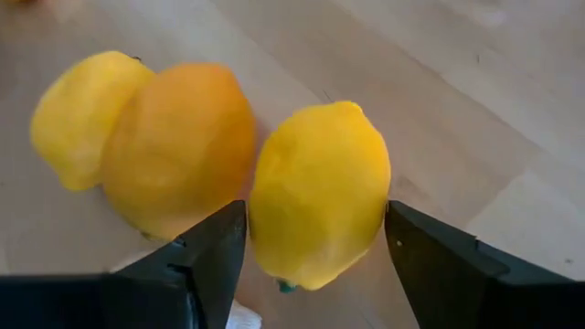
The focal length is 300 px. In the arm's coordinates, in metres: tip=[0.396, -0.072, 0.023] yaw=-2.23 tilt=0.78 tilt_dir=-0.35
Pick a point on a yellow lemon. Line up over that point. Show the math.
Yellow lemon: at (320, 193)
Spot straight below the gripper: (320, 213)
Error right in the image ≈ 0.005 m
Error up in the image ≈ 0.002 m
Image right, in the arm's axes = (cos(yaw), sin(yaw)) = (cos(-2.23), sin(-2.23)) = (-0.612, -0.790)
Image up, in the arm's axes = (-sin(yaw), cos(yaw)) = (0.790, -0.612)
Move = error right · image right + error up · image up = 0.005 · (-0.612, -0.790) + 0.002 · (0.790, -0.612) = (-0.001, -0.005) m
New position = tip + move = (0.396, -0.072) + (-0.001, -0.005) = (0.395, -0.077) m
Distance to move = √((-0.001)² + (-0.005)²) = 0.005 m
Lined up before the move (within 0.02 m)? 0.005 < 0.02, so yes
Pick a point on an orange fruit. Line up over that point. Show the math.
Orange fruit: at (178, 147)
Spot straight below the gripper: (320, 213)
Error right in the image ≈ -0.044 m
Error up in the image ≈ 0.021 m
Image right, in the arm's axes = (cos(yaw), sin(yaw)) = (cos(-2.23), sin(-2.23)) = (-0.612, -0.790)
Image up, in the arm's axes = (-sin(yaw), cos(yaw)) = (0.790, -0.612)
Move = error right · image right + error up · image up = -0.044 · (-0.612, -0.790) + 0.021 · (0.790, -0.612) = (0.044, 0.022) m
New position = tip + move = (0.396, -0.072) + (0.044, 0.022) = (0.440, -0.050) m
Distance to move = √(0.044² + 0.022²) = 0.049 m
Lined up before the move (within 0.02 m)? 0.049 ≥ 0.02, so no
